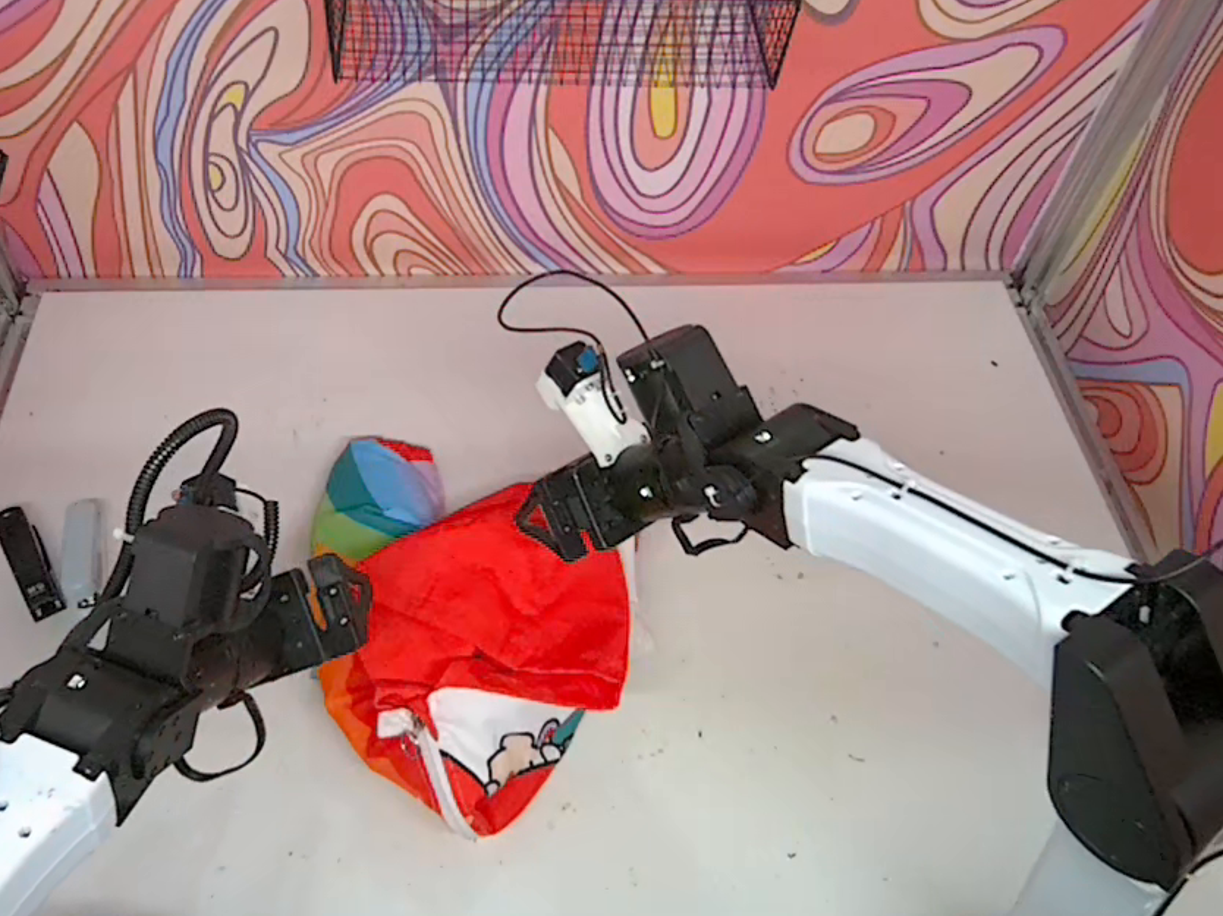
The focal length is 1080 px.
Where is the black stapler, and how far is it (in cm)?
(27, 556), 96.6 cm
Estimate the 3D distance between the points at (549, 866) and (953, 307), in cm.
79.2
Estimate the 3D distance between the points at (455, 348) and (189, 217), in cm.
52.8
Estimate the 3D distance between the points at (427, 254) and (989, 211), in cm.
63.3
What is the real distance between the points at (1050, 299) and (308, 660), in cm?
99.2
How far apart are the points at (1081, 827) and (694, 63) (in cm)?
76.5
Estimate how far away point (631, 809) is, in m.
0.86
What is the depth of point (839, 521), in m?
0.60
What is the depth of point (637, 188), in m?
1.18
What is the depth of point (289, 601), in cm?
70.7
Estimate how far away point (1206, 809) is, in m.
0.48
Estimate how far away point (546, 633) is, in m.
0.86
